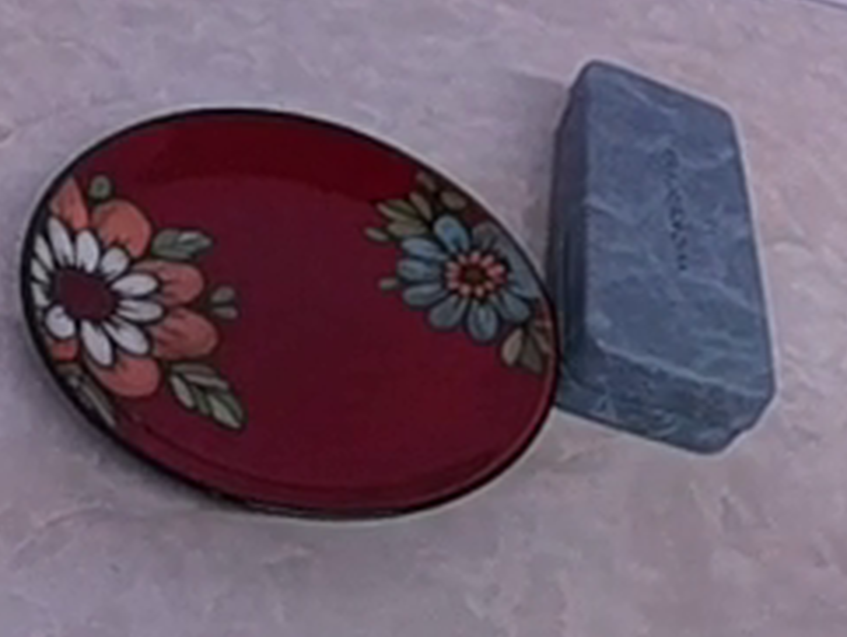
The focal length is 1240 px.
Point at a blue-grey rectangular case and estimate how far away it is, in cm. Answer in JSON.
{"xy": [659, 250], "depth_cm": 39.9}
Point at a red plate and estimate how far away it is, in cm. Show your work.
Pixel: (278, 309)
Edges: (47, 194), (532, 437)
Span in the image = √((532 − 47)² + (437 − 194)²) = 542 px
Real span ≈ 15.6 cm
Distance = focal length × real span / span in the image = 1240 × 15.6 / 542 = 35.7 cm
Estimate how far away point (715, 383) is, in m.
0.369
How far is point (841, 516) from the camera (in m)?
0.400
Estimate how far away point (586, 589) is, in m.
0.341
